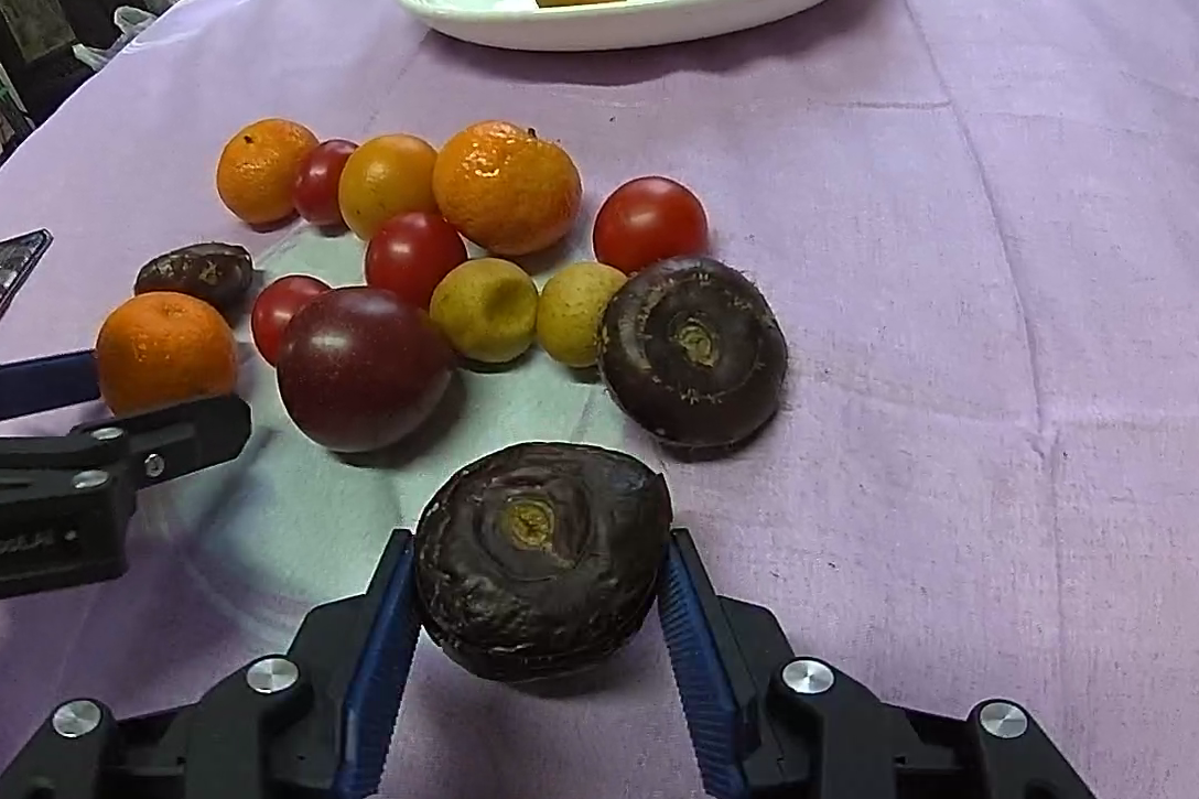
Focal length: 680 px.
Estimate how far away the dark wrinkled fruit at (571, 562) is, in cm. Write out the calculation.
Physical size ~ 4.2 cm
Opposite edges: (416, 562), (663, 562)
Size in the image = 663 - 416 = 247 px
Distance from the camera = focal length * physical size / size in the image = 680 * 4.2 / 247 = 11.6 cm
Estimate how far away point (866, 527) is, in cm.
12.7
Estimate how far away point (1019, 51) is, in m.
0.21
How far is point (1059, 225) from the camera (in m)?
0.16
